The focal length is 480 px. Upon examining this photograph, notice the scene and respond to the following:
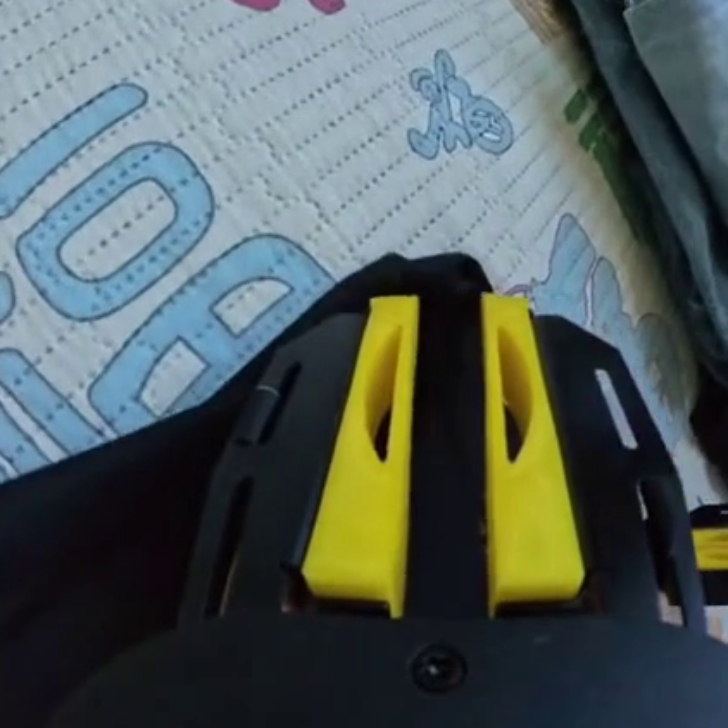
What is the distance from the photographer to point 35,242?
114 mm

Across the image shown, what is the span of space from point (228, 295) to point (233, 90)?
0.07 m

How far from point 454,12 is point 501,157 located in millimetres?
73

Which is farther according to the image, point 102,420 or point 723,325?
point 723,325

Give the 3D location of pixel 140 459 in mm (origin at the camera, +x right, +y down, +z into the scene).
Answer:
(-62, 27, 128)

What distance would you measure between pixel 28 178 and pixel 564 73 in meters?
0.24

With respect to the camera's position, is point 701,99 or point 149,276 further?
point 701,99

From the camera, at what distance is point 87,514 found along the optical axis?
0.12 meters

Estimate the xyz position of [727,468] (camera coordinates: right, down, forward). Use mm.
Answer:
(233, 79, 258)

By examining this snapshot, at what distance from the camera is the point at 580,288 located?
0.654 ft

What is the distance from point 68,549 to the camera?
0.393 feet

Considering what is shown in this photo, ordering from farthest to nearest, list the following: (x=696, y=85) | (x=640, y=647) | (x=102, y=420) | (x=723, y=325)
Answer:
(x=723, y=325) → (x=696, y=85) → (x=102, y=420) → (x=640, y=647)

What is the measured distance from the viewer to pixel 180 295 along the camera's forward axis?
0.13m

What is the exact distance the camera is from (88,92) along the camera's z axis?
0.12 meters

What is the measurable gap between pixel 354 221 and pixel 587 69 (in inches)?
7.15

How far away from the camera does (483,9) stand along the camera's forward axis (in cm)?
18.2

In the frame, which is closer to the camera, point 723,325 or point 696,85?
point 696,85

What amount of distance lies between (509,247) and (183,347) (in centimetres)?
12.7

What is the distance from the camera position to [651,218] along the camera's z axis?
231mm

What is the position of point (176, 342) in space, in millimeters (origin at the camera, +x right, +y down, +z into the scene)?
(-52, -5, 131)

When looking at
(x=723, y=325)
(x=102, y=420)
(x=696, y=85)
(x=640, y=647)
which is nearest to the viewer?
(x=640, y=647)

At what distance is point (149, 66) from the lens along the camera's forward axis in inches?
4.91

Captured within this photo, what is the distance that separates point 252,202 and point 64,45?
0.08 metres
